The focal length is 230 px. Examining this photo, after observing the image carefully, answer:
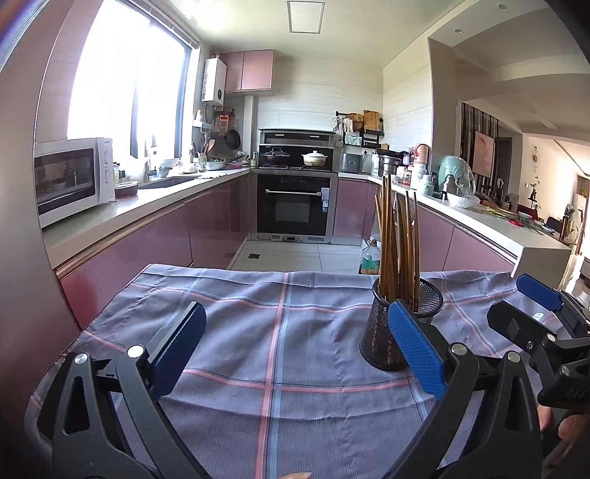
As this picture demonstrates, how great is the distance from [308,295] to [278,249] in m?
1.97

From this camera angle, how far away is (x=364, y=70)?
2.26 metres

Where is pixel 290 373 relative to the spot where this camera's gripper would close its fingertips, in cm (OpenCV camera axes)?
(-0.7, 12.4, 10.1)

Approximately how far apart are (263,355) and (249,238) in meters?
2.32

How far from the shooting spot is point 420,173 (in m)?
1.56

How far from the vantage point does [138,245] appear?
60.8 cm

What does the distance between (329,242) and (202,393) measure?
2.39 metres

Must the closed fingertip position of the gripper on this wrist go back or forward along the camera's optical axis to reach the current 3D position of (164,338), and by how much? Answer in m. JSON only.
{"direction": "back", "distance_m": 0.056}

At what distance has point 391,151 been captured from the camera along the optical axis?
1868 millimetres

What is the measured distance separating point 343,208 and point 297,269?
865 mm

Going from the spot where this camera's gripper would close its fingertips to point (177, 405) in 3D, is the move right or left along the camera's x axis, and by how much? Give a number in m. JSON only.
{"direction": "left", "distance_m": 0.123}

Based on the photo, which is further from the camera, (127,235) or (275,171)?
(275,171)

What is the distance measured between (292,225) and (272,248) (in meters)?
0.34

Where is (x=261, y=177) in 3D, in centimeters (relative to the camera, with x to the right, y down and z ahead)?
(-36.4, -63.2, 227.7)

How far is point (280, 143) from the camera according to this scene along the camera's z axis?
2586 millimetres

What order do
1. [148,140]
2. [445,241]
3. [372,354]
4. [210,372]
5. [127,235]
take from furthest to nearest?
1. [148,140]
2. [445,241]
3. [127,235]
4. [372,354]
5. [210,372]

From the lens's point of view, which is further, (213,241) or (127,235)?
(213,241)

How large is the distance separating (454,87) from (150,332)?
2.35 metres

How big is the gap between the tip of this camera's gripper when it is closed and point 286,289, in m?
0.27

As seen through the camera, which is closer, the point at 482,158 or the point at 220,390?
the point at 220,390

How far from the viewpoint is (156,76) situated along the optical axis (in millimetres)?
1264

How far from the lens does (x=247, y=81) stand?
7.041 feet

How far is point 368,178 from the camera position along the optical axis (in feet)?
7.14

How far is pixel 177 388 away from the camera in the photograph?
0.18m

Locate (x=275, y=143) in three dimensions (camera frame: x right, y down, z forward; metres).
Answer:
(-0.261, -1.150, 2.590)

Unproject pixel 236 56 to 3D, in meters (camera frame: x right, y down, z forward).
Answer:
(-0.731, -2.198, 2.005)

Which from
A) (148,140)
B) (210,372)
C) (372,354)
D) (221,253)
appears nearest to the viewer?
(210,372)
